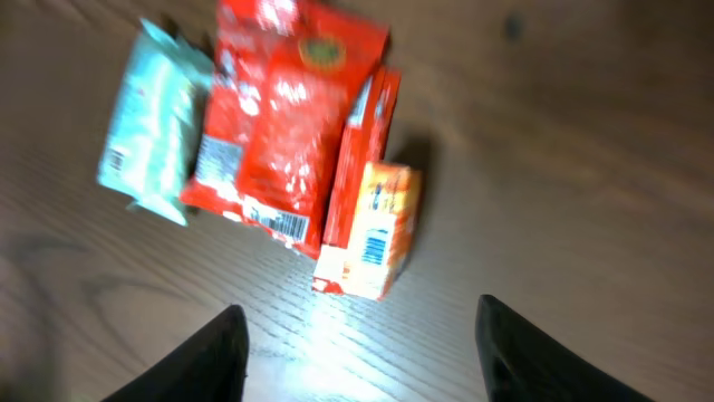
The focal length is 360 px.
The green packet seen at (154, 127) lies ahead of the gripper tips, along the gripper axis, by 18.0 cm.
Relative to the jaws, the side-to-side position of the small orange box seen at (358, 268) is 0.2 cm to the right.
The lateral correction needed for the green packet seen at (154, 127) is to the left.
My fingers reach the larger red snack packet seen at (318, 70) once I move 2.2 cm to the left, 5.1 cm up and 16.1 cm forward.
The forward distance from the fingertips along the gripper's axis to the small orange box seen at (358, 268) is 9.4 cm.
